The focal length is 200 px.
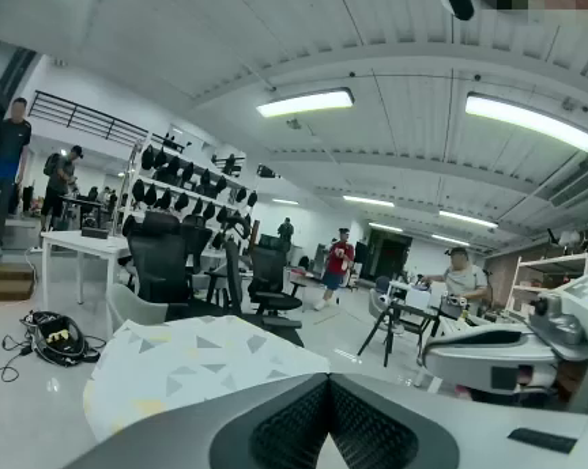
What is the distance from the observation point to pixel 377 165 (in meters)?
3.176

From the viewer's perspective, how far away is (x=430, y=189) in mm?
3608

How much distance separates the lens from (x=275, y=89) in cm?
239.5

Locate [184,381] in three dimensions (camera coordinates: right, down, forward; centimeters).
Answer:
(-28.9, 34.6, 41.1)

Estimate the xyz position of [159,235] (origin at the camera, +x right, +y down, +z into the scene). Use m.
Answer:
(-1.119, -0.020, 1.630)

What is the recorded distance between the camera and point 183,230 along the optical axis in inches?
95.44

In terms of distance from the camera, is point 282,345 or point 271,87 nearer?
point 282,345

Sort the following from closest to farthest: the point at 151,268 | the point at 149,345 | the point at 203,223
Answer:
the point at 149,345
the point at 151,268
the point at 203,223

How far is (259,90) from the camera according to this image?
2498 mm

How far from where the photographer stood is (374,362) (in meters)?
1.954

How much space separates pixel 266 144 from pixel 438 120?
3174 mm

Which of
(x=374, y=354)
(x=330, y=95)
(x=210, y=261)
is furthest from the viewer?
(x=210, y=261)

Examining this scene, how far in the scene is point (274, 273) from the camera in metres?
2.594

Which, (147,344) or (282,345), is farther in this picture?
(282,345)

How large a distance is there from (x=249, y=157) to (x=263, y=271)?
2.752m

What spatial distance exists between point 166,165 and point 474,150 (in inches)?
156.11

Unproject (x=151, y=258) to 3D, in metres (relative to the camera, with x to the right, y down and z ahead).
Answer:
(-1.116, 0.153, 1.491)

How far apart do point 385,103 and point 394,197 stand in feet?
10.293

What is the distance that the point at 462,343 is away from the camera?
0.119 meters

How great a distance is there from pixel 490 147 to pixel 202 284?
353.4 cm

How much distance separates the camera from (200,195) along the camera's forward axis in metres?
2.948

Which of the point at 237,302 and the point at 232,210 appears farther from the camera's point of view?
the point at 232,210

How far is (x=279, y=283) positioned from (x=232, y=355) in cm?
206.9
